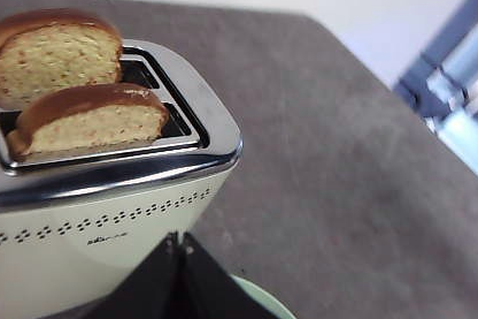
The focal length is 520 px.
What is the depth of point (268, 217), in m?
0.65
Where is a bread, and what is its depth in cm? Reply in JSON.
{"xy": [91, 120], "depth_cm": 32.2}
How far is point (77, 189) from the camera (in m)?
0.32
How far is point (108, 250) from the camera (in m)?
0.39
